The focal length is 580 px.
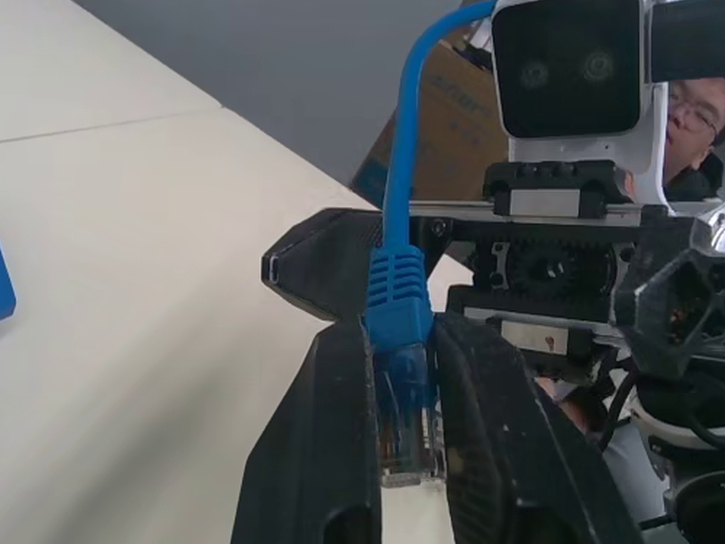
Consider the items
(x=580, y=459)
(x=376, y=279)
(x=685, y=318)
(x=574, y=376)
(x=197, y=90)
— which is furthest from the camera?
(x=197, y=90)

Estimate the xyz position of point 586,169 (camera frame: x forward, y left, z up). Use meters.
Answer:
(0.157, -0.061, 0.028)

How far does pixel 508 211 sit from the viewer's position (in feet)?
0.539

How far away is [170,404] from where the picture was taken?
253mm

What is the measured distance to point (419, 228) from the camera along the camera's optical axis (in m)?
0.176

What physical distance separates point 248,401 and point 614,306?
7.96 inches

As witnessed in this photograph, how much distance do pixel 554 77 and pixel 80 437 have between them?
208mm

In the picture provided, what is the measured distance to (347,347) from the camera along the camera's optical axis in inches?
3.22

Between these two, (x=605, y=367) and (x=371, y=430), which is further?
(x=605, y=367)

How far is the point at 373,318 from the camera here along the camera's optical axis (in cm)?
9.6

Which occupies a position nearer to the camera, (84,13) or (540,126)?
(540,126)

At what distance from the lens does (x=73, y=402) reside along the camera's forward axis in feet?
0.746

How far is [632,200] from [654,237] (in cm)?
2.6

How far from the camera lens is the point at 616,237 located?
14.8 cm

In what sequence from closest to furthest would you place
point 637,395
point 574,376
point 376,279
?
point 376,279 < point 574,376 < point 637,395

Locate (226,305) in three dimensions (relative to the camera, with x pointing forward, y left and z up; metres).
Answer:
(0.331, 0.079, -0.020)

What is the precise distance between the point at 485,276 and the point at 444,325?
8.1cm

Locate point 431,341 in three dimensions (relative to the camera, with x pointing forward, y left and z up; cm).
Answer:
(9.4, -1.1, -1.1)

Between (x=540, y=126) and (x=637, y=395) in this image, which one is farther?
(x=637, y=395)

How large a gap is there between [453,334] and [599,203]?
86 millimetres

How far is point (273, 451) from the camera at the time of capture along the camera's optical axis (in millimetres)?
65

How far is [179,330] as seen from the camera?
11.57 inches
